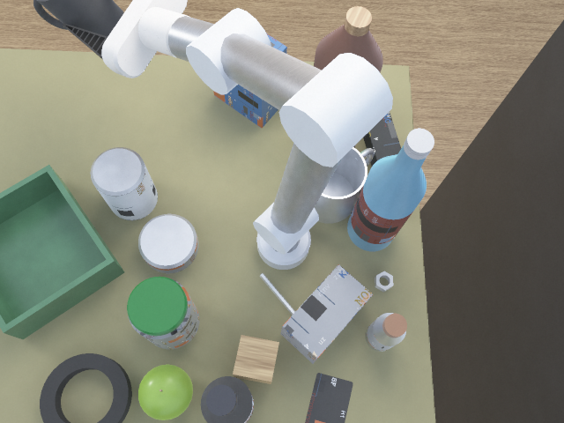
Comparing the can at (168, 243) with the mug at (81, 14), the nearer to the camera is the mug.
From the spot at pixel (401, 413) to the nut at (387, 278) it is 0.195 meters.
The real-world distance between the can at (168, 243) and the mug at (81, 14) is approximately 0.327 meters.
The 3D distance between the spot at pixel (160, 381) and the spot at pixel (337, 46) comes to 0.480 meters.
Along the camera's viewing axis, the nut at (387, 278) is 0.859 meters out.
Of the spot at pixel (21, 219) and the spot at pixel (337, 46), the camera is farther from the spot at pixel (21, 219).
